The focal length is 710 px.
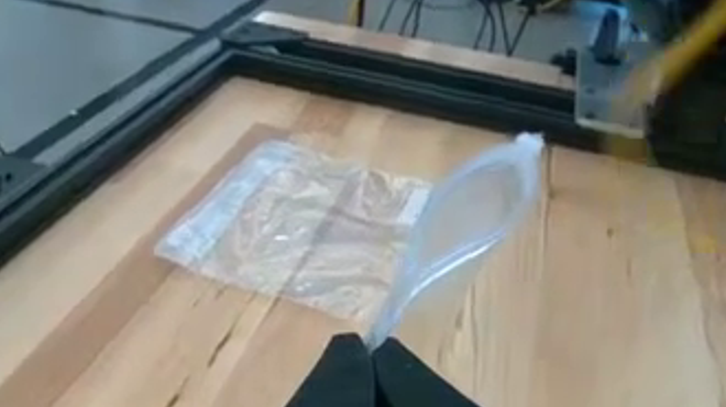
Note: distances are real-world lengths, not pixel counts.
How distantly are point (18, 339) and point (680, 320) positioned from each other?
1.117 feet

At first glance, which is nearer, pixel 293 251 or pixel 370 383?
pixel 370 383

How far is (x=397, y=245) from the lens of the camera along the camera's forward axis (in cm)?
42.2

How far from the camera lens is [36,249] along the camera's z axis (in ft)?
1.216

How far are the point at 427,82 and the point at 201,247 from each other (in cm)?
28.3

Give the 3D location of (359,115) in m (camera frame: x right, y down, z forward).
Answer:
(-0.004, -0.068, 0.567)

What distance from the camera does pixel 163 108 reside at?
0.506 meters

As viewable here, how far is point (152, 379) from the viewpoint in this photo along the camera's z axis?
0.305 metres

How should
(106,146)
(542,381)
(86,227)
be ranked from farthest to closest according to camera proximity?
(106,146) → (86,227) → (542,381)

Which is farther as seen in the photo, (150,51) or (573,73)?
(150,51)

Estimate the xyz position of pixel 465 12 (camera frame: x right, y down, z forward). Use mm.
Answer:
(432, -822, 3189)

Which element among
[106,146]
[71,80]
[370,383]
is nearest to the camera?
[370,383]

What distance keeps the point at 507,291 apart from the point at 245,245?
0.148 meters

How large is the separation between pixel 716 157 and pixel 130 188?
0.415 metres

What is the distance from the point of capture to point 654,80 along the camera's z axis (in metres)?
0.563

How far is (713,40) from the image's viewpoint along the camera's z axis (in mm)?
517

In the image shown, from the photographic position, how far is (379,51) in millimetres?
637

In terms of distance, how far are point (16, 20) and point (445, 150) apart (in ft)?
8.563

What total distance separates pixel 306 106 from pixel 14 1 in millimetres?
2759

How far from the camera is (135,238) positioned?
1.285ft

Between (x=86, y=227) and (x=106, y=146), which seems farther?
(x=106, y=146)

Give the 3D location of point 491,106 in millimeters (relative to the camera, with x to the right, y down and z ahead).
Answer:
(98, -75, 572)

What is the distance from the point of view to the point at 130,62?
95.83 inches
